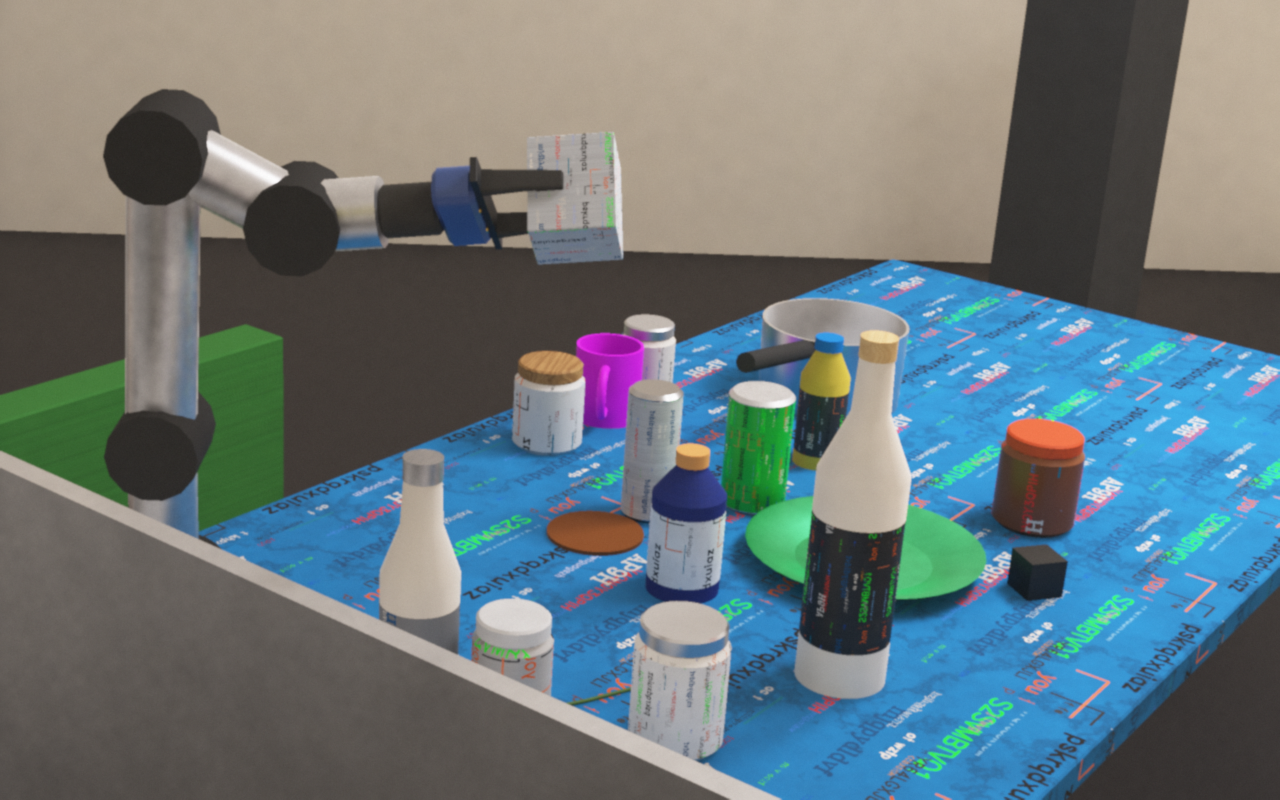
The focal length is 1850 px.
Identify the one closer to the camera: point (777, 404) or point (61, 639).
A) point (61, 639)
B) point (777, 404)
A)
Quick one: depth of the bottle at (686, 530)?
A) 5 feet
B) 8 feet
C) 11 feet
A)
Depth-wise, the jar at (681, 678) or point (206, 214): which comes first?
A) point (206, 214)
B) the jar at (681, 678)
B)
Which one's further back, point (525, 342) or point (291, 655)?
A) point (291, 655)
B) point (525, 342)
B)
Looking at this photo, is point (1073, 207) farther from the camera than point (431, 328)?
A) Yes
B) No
B)
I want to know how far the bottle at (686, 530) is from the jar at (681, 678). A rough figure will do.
1 foot
